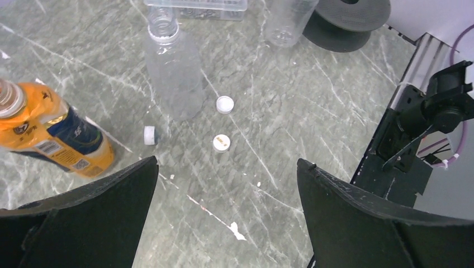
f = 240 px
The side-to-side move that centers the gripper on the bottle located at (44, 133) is 17.8 cm left.
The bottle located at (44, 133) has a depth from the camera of 22.9 cm.
